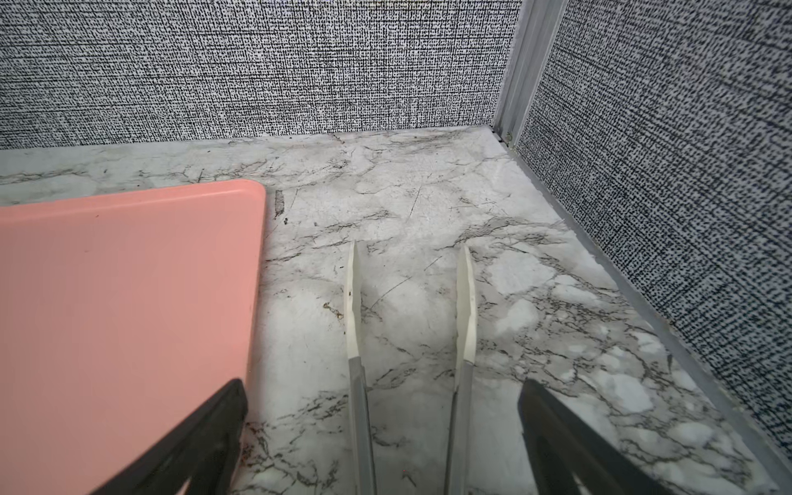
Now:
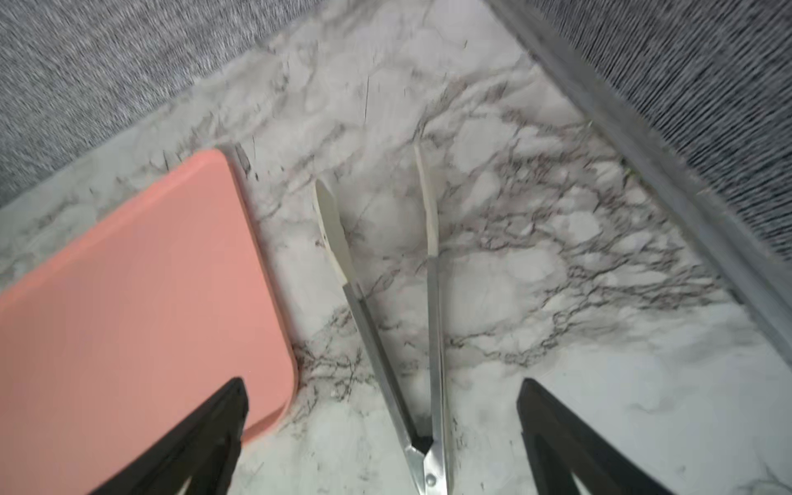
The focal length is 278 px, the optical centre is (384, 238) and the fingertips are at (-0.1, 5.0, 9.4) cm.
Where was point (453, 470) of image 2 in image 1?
out of view
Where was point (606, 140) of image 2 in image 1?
[641, 315]
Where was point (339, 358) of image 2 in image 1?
[304, 467]
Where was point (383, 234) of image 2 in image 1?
[404, 323]
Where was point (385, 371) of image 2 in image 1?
out of view
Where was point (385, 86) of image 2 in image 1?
[434, 198]
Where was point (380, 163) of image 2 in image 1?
[416, 255]
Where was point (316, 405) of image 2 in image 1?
out of view
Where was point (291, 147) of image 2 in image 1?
[331, 211]
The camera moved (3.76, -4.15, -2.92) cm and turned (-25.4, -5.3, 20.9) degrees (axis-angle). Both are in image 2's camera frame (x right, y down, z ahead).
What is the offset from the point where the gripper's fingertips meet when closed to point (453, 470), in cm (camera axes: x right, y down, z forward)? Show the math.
In image 1: out of view, so can't triangulate
Depth by eye ≈ 17.6 cm
Right of the camera ≈ 4.4 cm
Down from the camera ≈ 13.8 cm
Offset = (right, down, depth) − fingertips = (4.4, 13.8, 17.6) − (-0.1, 5.0, 9.4) = (4.5, 8.8, 8.2) cm
Would the fingertips close on that exact spot? no
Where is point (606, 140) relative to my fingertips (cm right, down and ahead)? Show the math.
In image 1: (641, 315)
Lens distortion: small
Without the rotation = (641, 315) rotated by (25.4, 5.3, -20.9) degrees = (698, 75)
Disparity in x = 698 − 606 = 92 px
Pixels from centre = 698 − 384 = 314 px
Depth = (focal length × move right − pixels from centre × move ahead) / disparity = (278 × 3.76 − 314 × (-2.92)) / 92 = (1045.28 − (-916.88)) / 92 = 1962.16 / 92 = 21.3 cm
Right of the camera ≈ 17.1 cm
Down from the camera ≈ -7.1 cm
Offset = (right, down, depth) − fingertips = (17.1, -7.1, 21.3) − (-0.1, 5.0, 9.4) = (17.2, -12.1, 11.9) cm
Would the fingertips close on that exact spot? no
